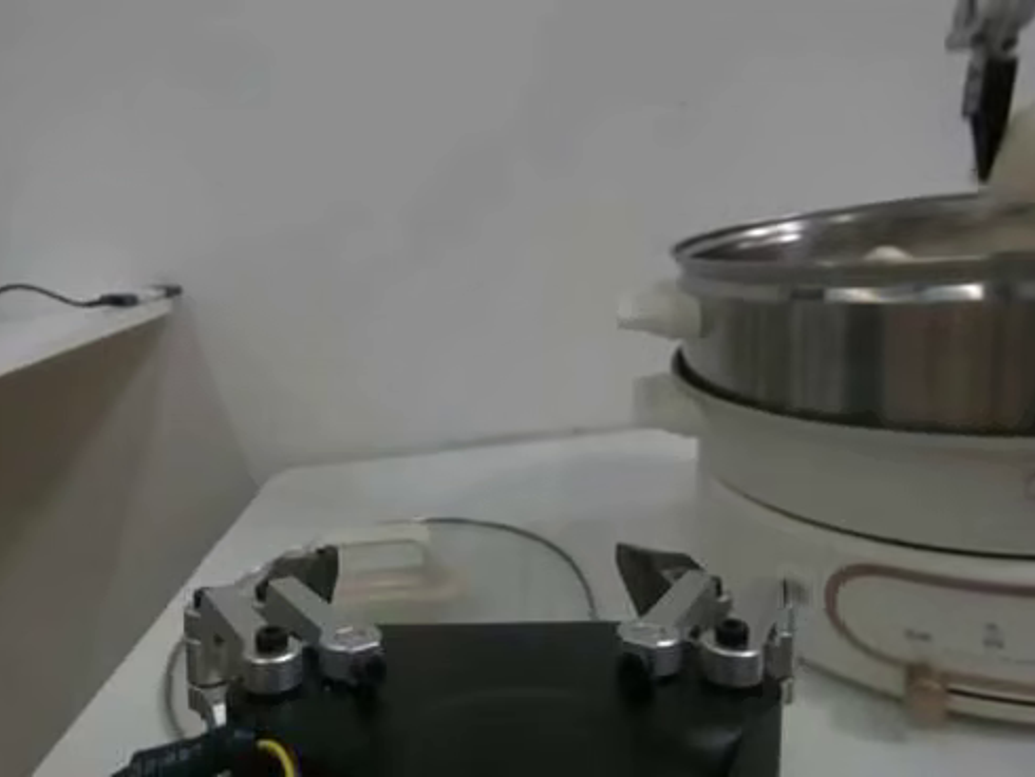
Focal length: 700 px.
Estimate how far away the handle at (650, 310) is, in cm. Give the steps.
Actual span: about 4.4 cm
Edges: (619, 310), (700, 310)
Span in pixels = 700 - 619 = 81 px
Depth = focal length * actual span / span in pixels = 700 * 4.4 / 81 = 38.0 cm
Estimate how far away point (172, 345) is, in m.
0.773
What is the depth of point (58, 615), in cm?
87.9
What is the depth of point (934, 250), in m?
0.474
